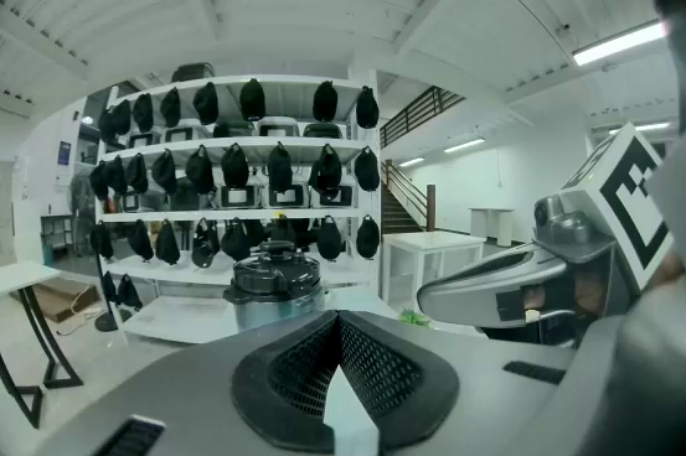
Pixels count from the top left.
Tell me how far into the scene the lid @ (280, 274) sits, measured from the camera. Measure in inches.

I'd estimate 16.4 in.

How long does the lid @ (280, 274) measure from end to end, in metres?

0.217 m.

